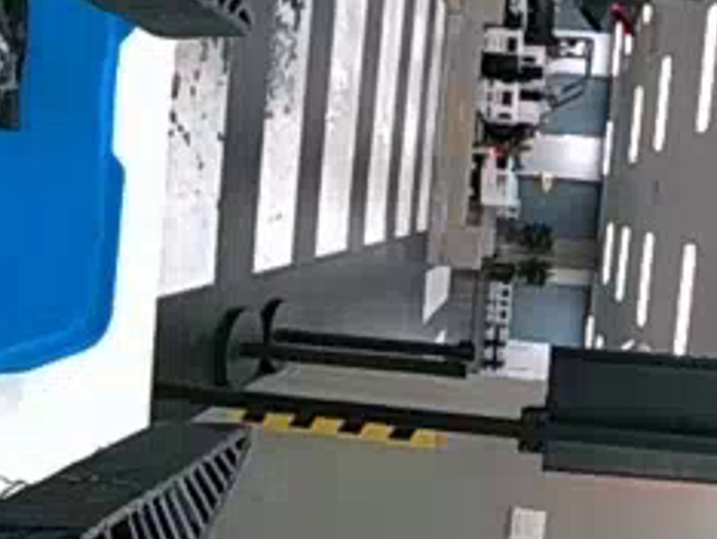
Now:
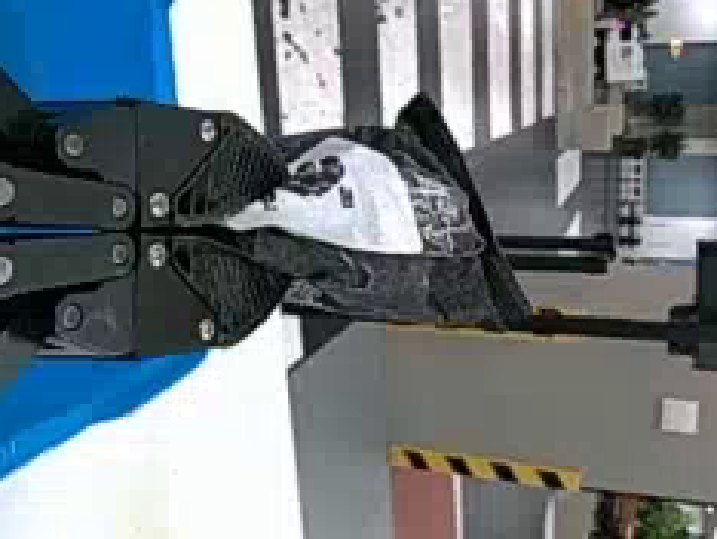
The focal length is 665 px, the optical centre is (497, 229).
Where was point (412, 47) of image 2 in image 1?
[295, 144]
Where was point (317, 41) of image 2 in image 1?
[202, 124]
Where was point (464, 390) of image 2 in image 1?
[310, 495]
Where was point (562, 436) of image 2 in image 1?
out of view
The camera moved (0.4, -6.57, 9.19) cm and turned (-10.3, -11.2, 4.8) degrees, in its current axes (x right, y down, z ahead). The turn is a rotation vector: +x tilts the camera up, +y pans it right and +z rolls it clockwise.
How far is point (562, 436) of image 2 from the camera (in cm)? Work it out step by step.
In image 1: out of view, so can't triangulate
Estimated depth ≈ 253.2 cm
